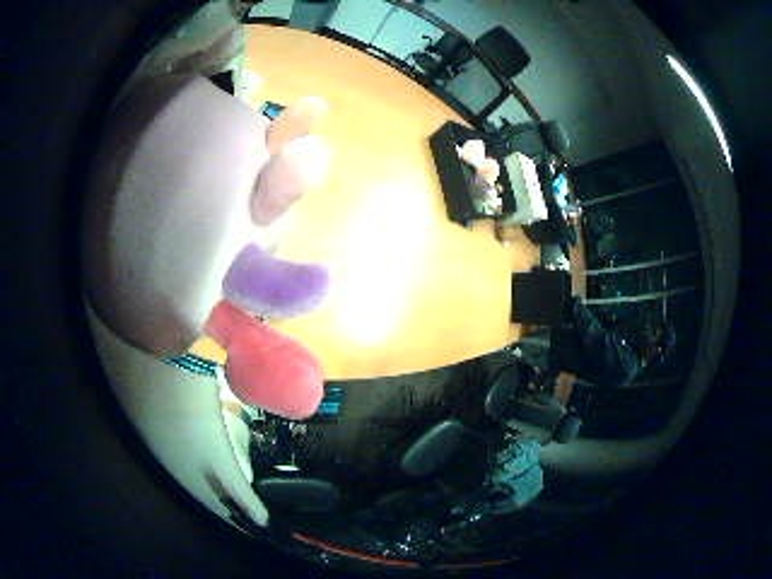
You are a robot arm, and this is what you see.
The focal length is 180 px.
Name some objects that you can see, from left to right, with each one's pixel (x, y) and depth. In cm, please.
black box: [454, 174]; 65.0 cm
white box: [527, 186]; 73.1 cm
black box: [539, 297]; 75.7 cm

